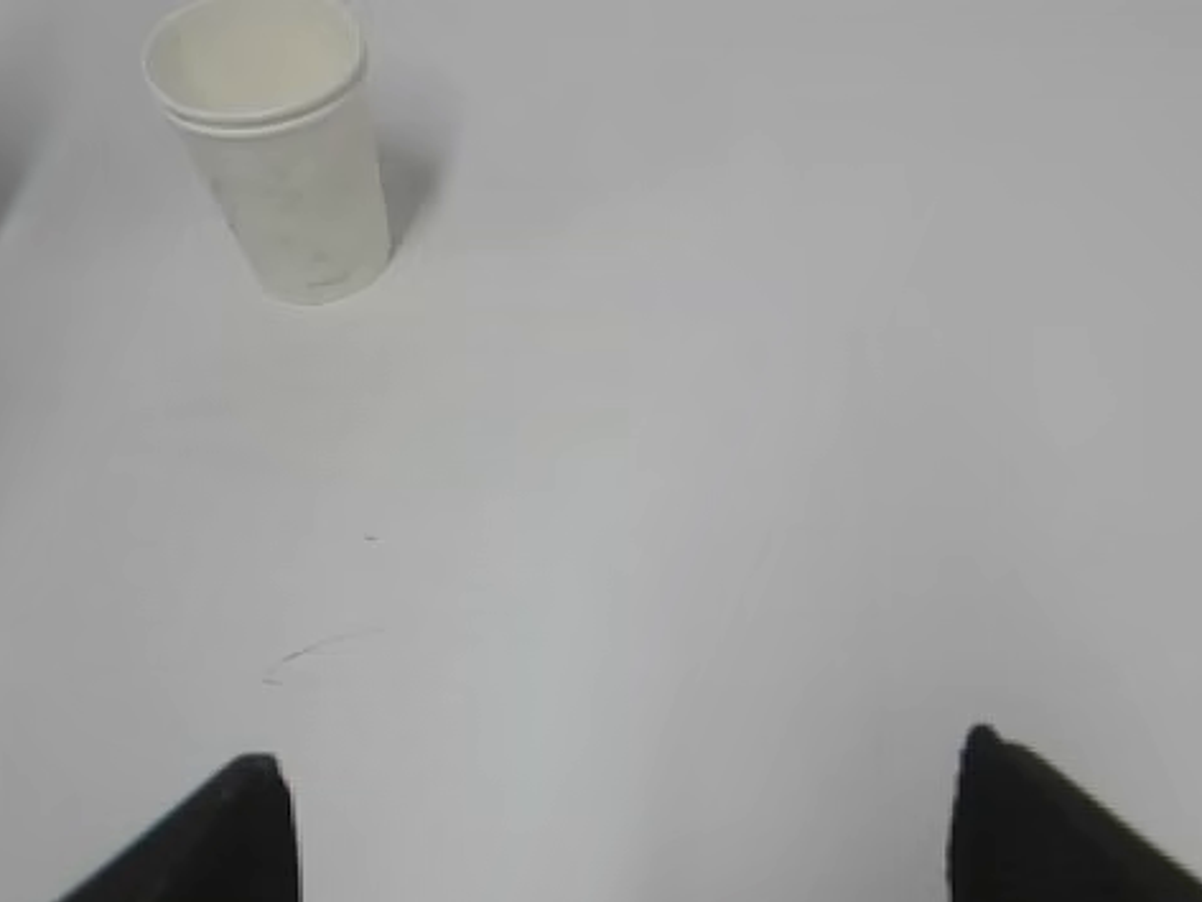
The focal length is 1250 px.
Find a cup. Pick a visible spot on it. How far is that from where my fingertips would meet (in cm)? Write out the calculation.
Where the fingertips would meet: at (622, 826), depth ~ 12.1 cm
Cup: at (253, 77), depth ~ 44.6 cm
Ahead = object depth - fingertip depth = 44.6 - 12.1 = 32.5 cm
Right of the fingertips ~ -13.4 cm
Down from the fingertips ~ -19.8 cm
Total distance = sqrt(ahead**2 + right**2 + down**2) = sqrt(32.5**2 + (-13.4)**2 + (-19.8)**2) = 40.3 cm
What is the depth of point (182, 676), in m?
0.38
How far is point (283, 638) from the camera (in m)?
0.39
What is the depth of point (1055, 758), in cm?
34.9
